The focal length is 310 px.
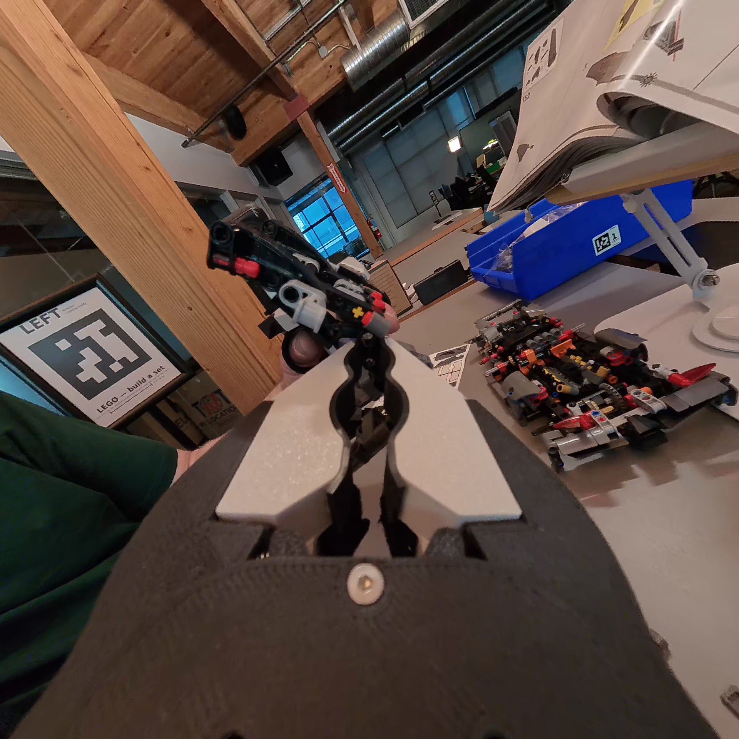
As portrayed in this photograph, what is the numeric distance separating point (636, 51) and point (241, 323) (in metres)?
0.78

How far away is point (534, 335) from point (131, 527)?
1.672 feet

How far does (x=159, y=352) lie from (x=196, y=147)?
4.52 metres

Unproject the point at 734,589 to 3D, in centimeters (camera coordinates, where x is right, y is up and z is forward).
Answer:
(17.9, -10.7, 15.2)

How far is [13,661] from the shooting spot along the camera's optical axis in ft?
0.77

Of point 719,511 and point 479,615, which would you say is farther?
point 719,511

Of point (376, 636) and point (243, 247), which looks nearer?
point (376, 636)

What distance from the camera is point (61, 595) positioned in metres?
0.27

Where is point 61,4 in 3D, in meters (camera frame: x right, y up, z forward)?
(-2.249, 2.665, 2.266)

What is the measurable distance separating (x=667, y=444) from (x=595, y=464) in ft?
0.16

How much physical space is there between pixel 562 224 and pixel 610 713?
0.56 meters

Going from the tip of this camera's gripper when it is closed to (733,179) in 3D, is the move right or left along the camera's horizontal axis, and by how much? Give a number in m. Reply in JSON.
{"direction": "right", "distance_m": 2.109}

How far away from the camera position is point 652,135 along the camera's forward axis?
0.21 metres

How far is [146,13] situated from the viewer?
265.5 cm

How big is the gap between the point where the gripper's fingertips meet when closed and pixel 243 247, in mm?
68

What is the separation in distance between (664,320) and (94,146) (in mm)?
992

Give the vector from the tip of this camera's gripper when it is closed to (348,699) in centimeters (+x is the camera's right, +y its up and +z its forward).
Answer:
(-0.3, -5.6, -11.4)

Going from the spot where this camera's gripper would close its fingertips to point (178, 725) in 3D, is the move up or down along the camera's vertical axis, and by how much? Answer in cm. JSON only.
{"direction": "down", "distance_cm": 5.7}

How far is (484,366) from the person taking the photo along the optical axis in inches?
17.11

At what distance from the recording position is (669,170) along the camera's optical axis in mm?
213

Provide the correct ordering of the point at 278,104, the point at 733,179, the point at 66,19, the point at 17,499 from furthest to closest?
the point at 278,104, the point at 66,19, the point at 733,179, the point at 17,499

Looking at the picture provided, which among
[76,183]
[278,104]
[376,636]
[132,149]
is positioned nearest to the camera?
[376,636]

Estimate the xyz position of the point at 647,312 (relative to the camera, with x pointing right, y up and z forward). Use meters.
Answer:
(0.308, 0.063, 0.343)

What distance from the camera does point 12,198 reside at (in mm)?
2006

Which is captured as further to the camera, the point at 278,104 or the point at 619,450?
the point at 278,104

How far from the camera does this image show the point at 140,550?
0.187 ft

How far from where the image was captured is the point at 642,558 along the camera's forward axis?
0.587 feet
